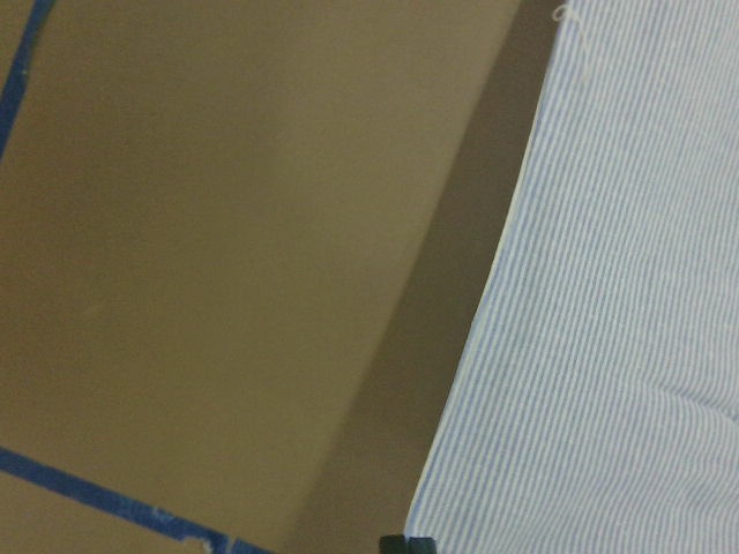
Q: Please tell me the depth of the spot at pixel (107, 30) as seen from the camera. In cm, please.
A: approximately 23.6 centimetres
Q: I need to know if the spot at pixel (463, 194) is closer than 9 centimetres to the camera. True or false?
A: false
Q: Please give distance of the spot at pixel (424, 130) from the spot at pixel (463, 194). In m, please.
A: approximately 0.032 metres
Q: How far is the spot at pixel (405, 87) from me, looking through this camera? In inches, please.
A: approximately 9.0 inches
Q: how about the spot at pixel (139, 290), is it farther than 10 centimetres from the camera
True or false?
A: true
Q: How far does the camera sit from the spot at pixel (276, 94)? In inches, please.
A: approximately 9.2 inches
